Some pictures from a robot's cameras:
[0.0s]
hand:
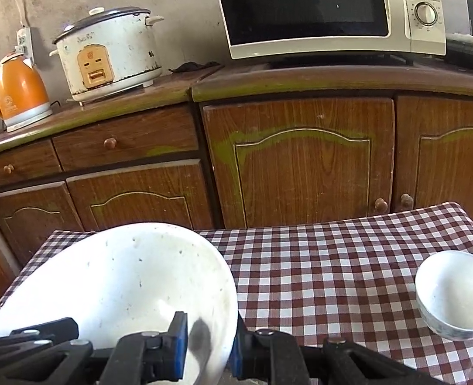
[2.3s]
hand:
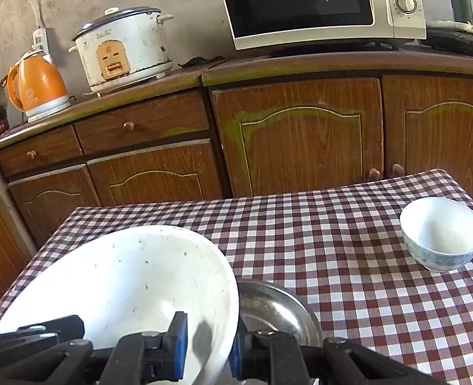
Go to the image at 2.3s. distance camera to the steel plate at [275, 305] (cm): 37.0
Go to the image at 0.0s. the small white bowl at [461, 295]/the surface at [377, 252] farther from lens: surface at [377, 252]
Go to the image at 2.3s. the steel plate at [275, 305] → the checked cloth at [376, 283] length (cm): 14.5
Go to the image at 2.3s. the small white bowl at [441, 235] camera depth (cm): 41.8
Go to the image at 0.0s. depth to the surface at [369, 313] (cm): 37.9
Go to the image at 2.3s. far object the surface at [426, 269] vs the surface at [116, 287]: surface at [426, 269]
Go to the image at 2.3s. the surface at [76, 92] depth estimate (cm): 124.4
